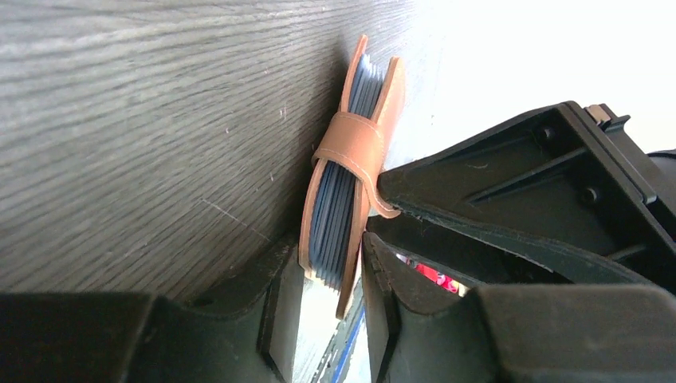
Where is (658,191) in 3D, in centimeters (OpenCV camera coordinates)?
(11.7, -0.1, 12.4)

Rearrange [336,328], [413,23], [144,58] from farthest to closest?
[413,23] → [336,328] → [144,58]

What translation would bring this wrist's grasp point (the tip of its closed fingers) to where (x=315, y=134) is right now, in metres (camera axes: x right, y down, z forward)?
(-0.007, -0.044, 0.000)

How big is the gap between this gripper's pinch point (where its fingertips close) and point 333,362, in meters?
0.188

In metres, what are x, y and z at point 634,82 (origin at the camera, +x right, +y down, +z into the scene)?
(0.510, -0.191, 0.584)

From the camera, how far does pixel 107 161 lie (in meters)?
0.061

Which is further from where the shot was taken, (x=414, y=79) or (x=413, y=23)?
(x=414, y=79)

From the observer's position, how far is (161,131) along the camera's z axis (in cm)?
7.1

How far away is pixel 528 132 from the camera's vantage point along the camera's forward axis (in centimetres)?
14.6

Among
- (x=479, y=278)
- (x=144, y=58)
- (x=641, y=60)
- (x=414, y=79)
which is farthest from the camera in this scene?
(x=641, y=60)

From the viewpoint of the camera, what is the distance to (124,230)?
0.068m

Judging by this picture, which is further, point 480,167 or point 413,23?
point 413,23

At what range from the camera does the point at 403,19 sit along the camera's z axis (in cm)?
26.9

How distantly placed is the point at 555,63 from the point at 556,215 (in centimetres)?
62.0

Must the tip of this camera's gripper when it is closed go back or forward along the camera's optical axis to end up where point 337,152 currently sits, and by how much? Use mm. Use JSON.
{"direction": "back", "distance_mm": 20}

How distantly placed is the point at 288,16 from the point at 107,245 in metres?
0.084

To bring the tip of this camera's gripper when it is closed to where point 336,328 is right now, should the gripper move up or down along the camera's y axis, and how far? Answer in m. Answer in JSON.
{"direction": "down", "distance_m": 0.090}

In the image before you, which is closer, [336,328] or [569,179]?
[569,179]

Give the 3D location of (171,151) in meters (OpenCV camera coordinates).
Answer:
(-0.036, -0.009, 0.075)

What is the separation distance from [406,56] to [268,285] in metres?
0.279

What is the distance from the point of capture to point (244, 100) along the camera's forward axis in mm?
97

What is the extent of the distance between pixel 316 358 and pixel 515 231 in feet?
0.550

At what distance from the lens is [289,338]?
4.11 inches

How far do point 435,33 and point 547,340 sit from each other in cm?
51.8

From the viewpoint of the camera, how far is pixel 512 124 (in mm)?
141

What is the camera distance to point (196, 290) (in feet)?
0.308

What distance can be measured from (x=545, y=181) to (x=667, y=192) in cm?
3.9
